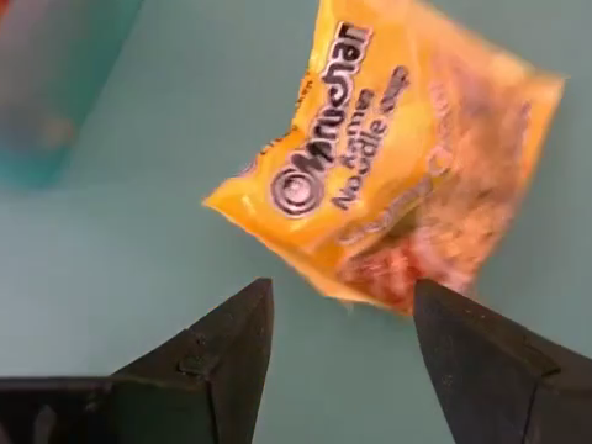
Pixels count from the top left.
Q1. Give the 3D distance separating the spot at [313, 79] and the spot at [160, 360]. Reply in plain English.
A1. Measured in 3D, the distance from the spot at [313, 79] to the spot at [160, 360] is 0.12 m.

Q2. Give the 3D distance separating the spot at [228, 138] and the spot at [56, 20]. Reply in plain English.
A2. Measured in 3D, the distance from the spot at [228, 138] to the spot at [56, 20] is 0.09 m.

Q3. Give the 3D distance separating the spot at [431, 407] and the spot at [1, 223]. Reply in plain English.
A3. Measured in 3D, the distance from the spot at [431, 407] to the spot at [1, 223] is 0.23 m.

Q4. Which is at less depth: the spot at [286, 215] or the spot at [56, 20]? Reply in plain English.
A4. Of the spot at [56, 20] and the spot at [286, 215], the one nearer the lens is the spot at [286, 215].

Q5. For this image, is the camera closer to the spot at [1, 223] or not, when compared with the spot at [431, 407]?
A5. nope

Q6. The spot at [228, 138] is how far from the camera? Reply in plain English.
A6. The camera depth at the spot at [228, 138] is 0.20 m.

